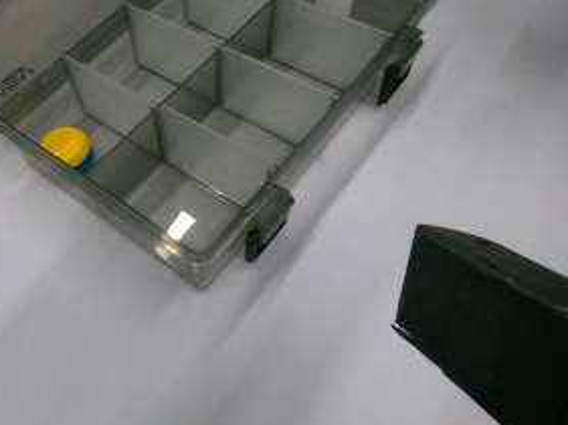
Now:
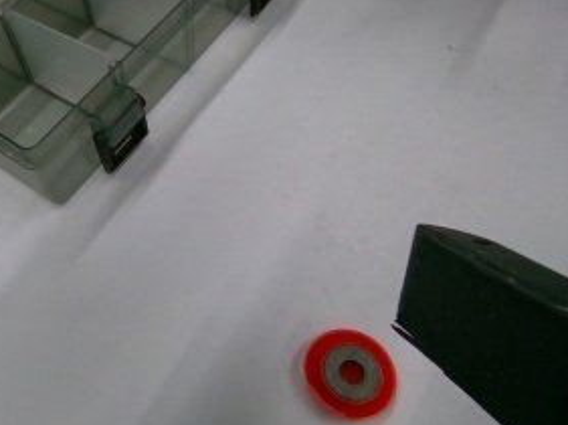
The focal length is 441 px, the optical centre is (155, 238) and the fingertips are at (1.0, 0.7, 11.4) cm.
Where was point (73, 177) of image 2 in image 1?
[219, 266]
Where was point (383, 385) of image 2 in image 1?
out of view
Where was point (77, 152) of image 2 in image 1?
[228, 246]
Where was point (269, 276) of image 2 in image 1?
[414, 379]
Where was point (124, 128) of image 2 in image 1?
[274, 226]
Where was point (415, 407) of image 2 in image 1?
out of view
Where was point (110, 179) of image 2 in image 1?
[248, 266]
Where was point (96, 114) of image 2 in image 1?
[254, 216]
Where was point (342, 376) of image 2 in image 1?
out of view
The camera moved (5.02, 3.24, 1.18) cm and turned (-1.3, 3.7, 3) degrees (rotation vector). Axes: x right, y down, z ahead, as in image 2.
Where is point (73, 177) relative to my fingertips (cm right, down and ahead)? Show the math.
Same point in image 1: (219, 266)
Lens distortion: small
Corrected for the turn = (219, 266) rotated by (1.3, -3.7, -3) degrees = (191, 253)
Disparity in x = 191 - 73 = 118 px
Pixels from centre = 191 - 155 = 36 px
Depth = (focal length * move right - pixels from centre * move ahead) / disparity = (441 * 5.02 - 36 * 1.18) / 118 = (2213.82 - 42.48) / 118 = 2171.34 / 118 = 18.4 cm
Right of the camera = (x - centre x) * depth / focal length = (73 - 155) * 18.4 / 441 = -3.4 cm
Down from the camera = (y - centre y) * depth / focal length = (177 - 238) * 18.4 / 441 = -2.5 cm
From the fingertips = (right, down, depth) - fingertips = (-3.4, -2.5, 18.4) - (1.0, 0.7, 11.4) = (-4.4, -3.2, 7.0) cm
Would the fingertips close on that exact spot? no
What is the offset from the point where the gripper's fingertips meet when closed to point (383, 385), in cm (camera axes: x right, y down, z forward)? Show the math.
Same point in image 1: out of view, so can't triangulate
Estimated depth: about 14.1 cm
Right of the camera = (x - centre x) * depth / focal length = (383 - 155) * 14.1 / 441 = 7.3 cm
Down from the camera = (y - centre y) * depth / focal length = (385 - 238) * 14.1 / 441 = 4.7 cm
From the fingertips = (right, down, depth) - fingertips = (7.3, 4.7, 14.1) - (1.0, 0.7, 11.4) = (6.3, 4.0, 2.7) cm
Would the fingertips close on that exact spot? no
